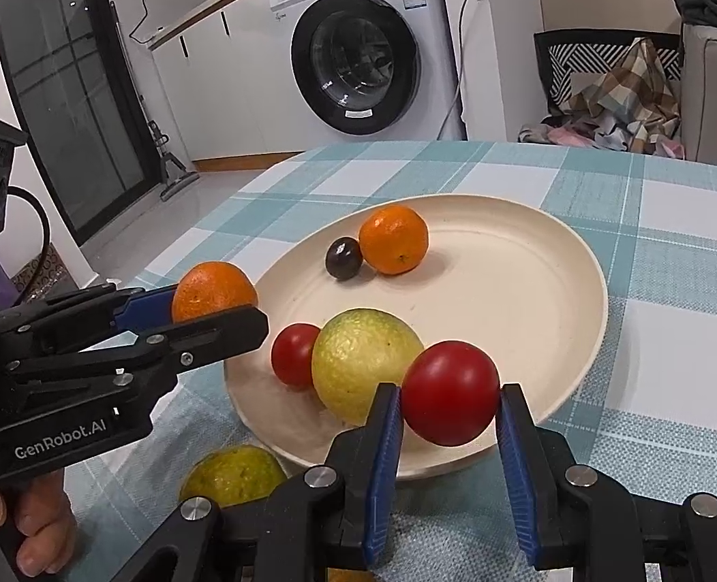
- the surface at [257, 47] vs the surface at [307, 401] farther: surface at [257, 47]
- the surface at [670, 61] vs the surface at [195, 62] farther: surface at [195, 62]
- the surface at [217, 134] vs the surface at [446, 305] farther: surface at [217, 134]
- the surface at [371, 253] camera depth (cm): 24.7
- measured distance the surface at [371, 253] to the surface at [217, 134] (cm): 207.3
